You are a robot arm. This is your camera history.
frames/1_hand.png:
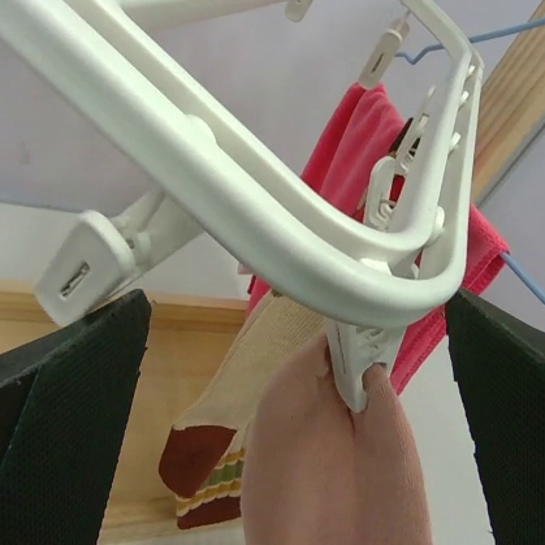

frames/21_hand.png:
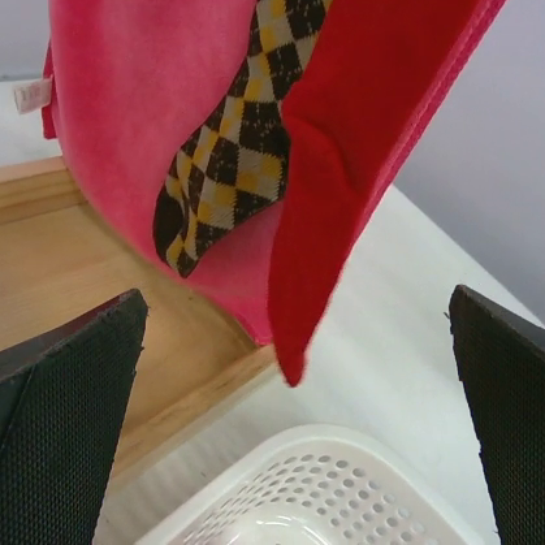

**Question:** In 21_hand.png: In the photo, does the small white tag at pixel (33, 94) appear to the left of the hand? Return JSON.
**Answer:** {"estimate": true}

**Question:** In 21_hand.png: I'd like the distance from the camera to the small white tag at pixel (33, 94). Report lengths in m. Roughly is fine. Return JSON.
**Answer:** {"estimate_m": 0.36}

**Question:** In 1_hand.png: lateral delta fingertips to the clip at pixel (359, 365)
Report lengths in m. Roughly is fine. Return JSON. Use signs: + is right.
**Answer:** {"right_m": 0.02}

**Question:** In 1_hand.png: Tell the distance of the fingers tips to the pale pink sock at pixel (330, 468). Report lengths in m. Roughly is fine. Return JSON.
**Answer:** {"estimate_m": 0.06}

